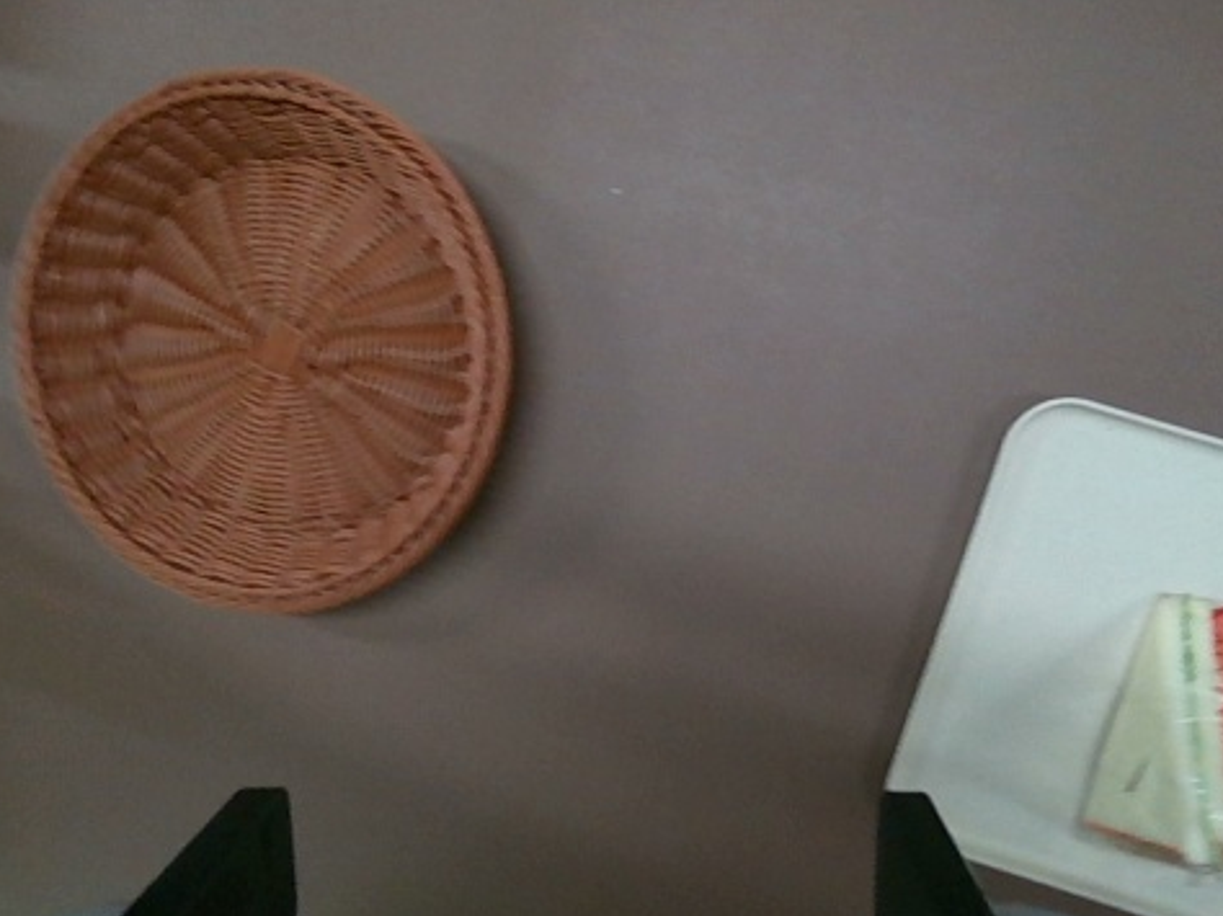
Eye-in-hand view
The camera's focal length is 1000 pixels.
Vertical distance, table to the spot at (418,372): 1.6 centimetres.
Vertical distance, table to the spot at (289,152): 1.8 centimetres.
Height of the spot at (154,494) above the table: 2.7 centimetres.
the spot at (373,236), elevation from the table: 1.8 centimetres.
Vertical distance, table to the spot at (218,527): 2.4 centimetres.
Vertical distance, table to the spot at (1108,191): 0.0 centimetres.
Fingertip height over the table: 41.2 centimetres.
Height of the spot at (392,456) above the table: 1.7 centimetres.
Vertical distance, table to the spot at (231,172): 1.6 centimetres.
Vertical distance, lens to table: 56.5 centimetres.
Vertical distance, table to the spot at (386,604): 0.0 centimetres.
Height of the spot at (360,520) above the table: 2.0 centimetres.
